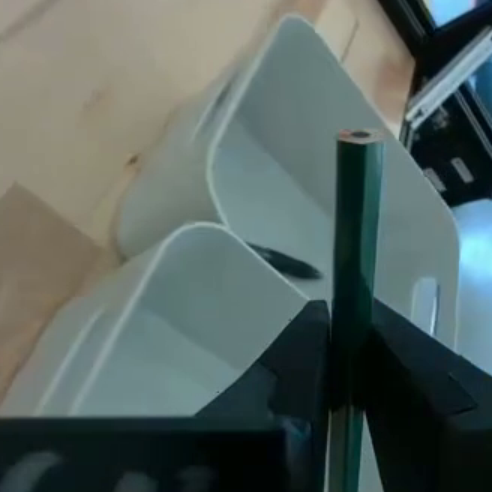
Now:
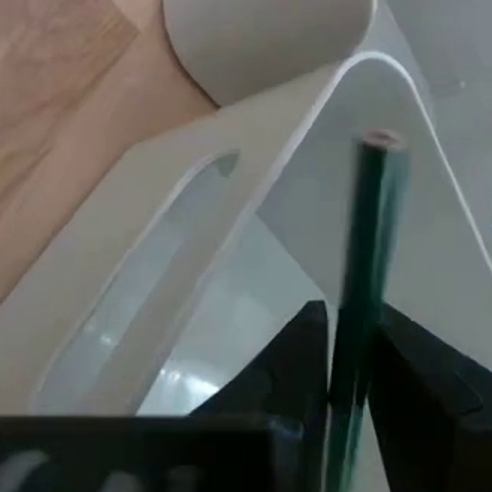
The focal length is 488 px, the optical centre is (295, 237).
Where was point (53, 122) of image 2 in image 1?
[42, 323]
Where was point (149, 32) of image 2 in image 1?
[108, 250]
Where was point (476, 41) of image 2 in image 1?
hidden
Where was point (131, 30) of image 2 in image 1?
[95, 252]
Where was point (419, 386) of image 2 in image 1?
on the gripper
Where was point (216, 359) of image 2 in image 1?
hidden
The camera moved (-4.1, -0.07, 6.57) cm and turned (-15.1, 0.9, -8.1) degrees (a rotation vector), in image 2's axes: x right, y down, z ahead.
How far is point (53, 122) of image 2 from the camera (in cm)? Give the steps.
Match in image 1: (42, 323)
Lens distortion: small
Corrected for the turn = (42, 323) rotated by (15.1, -0.9, 8.1) degrees = (32, 157)
Shift in y = 157 - 122 = 35 px
Pixels from centre = 157 - 237 = -80 px
Depth = (focal length * move down - pixels from centre * move ahead) / shift = (488 * (-0.07) - (-80) * 6.57) / 35 = (-34.16 - (-525.6)) / 35 = 491.44 / 35 = 14.0 cm
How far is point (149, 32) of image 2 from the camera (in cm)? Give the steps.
Match in image 1: (108, 250)
Lens distortion: small
Corrected for the turn = (108, 250) rotated by (15.1, -0.9, 8.1) degrees = (102, 91)
Shift in y = 91 - 32 = 59 px
Pixels from centre = 91 - 237 = -146 px
Depth = (focal length * move down - pixels from centre * move ahead) / shift = (488 * (-0.07) - (-146) * 6.57) / 59 = (-34.16 - (-959.22)) / 59 = 925.06 / 59 = 15.7 cm
